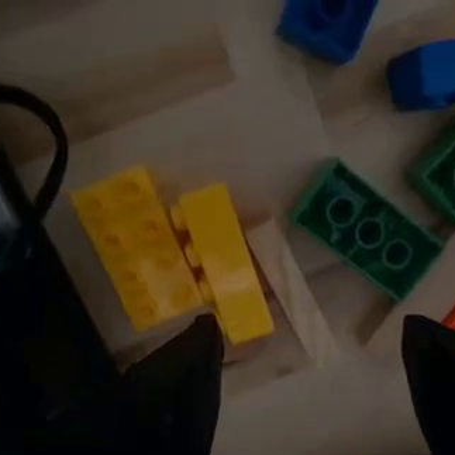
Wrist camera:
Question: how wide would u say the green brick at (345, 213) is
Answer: 3.0 cm.

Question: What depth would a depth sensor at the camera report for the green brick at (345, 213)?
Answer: 19.3 cm.

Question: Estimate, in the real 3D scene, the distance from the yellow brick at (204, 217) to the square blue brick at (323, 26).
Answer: 8.6 cm.

